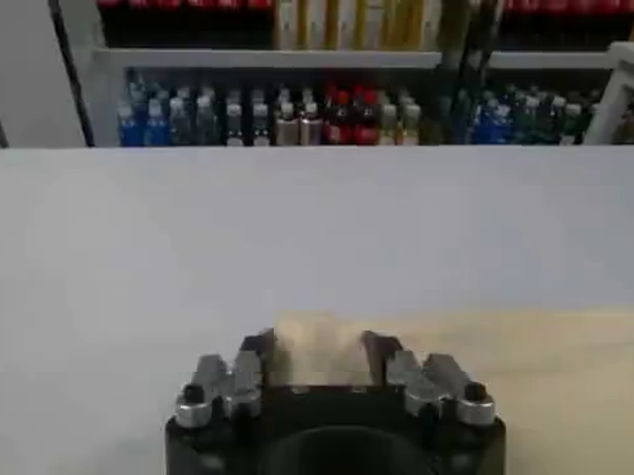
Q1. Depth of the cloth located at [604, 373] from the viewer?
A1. 23.0 cm

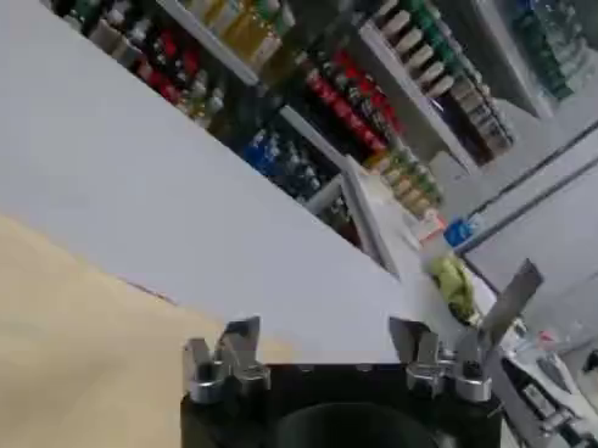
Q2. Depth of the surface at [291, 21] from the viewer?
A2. 122.7 cm

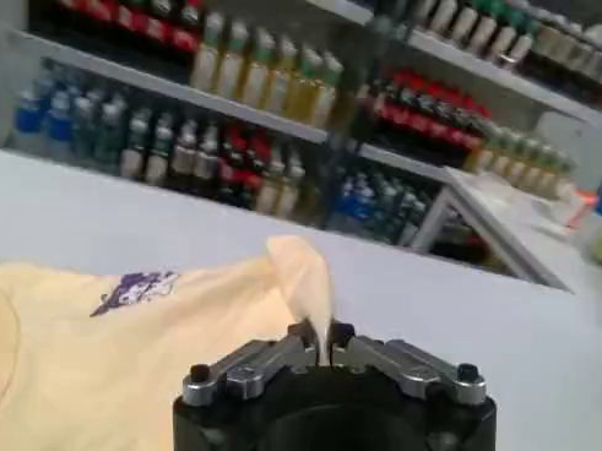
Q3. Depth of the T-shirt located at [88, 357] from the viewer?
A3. 26.9 cm

